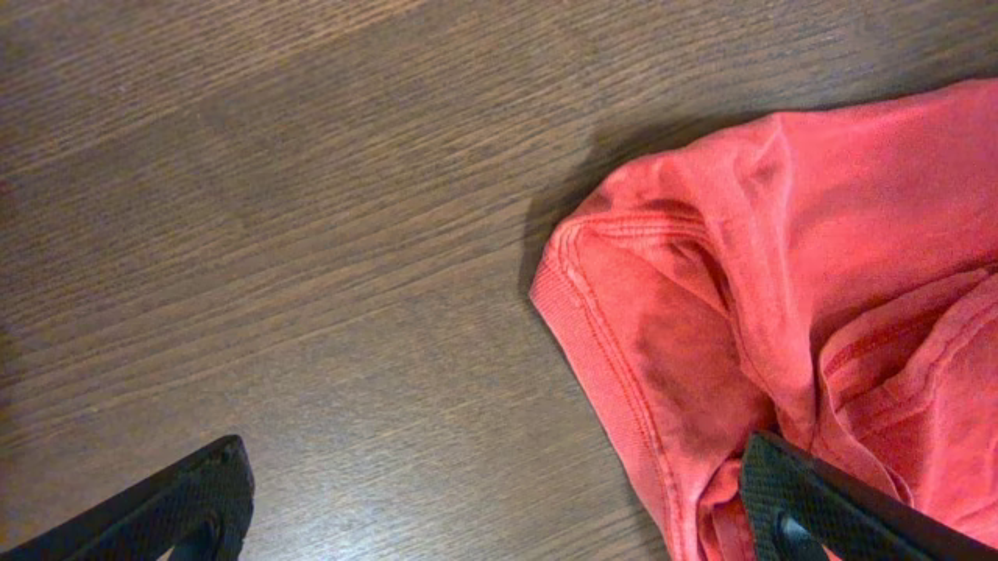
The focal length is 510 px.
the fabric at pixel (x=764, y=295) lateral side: right
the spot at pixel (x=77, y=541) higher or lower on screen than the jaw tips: lower
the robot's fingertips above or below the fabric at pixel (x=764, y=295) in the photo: below
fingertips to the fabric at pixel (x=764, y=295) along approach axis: 9.9 cm
